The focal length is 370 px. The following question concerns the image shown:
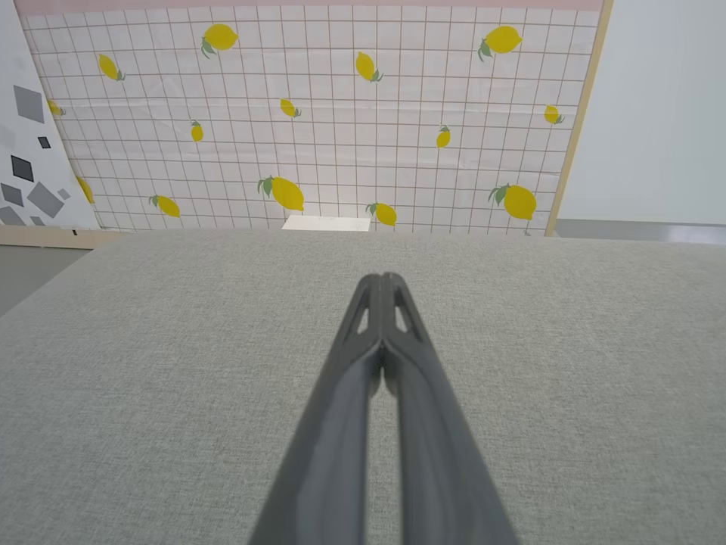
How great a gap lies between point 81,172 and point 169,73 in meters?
0.398

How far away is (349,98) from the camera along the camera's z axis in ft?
2.668

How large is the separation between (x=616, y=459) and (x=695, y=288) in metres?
0.233

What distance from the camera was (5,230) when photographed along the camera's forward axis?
3.632ft

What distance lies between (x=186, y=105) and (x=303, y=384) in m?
0.844

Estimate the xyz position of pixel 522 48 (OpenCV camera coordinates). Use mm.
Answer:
(325, -456, 730)

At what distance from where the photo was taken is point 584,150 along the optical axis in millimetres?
998

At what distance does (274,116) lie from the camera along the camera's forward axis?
0.847 metres

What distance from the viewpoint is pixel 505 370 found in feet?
0.846

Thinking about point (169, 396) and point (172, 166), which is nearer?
point (169, 396)

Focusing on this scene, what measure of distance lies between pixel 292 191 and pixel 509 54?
1.897 ft

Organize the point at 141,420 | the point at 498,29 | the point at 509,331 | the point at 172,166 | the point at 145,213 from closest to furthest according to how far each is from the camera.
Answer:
the point at 141,420 < the point at 509,331 < the point at 498,29 < the point at 172,166 < the point at 145,213

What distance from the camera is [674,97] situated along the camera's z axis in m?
0.905

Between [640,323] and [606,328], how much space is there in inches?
1.31

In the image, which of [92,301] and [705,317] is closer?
[705,317]

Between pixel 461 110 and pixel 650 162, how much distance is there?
61.8cm

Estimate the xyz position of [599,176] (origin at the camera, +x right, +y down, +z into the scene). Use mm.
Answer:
(672, -274, 1035)

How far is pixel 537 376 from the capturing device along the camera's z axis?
25.3cm

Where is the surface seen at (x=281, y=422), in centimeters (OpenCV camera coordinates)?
(-5.0, 9.2, 23.2)

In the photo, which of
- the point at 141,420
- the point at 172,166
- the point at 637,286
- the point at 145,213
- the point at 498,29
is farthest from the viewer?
the point at 145,213

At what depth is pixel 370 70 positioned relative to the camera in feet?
2.552

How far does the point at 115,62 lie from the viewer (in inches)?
31.80
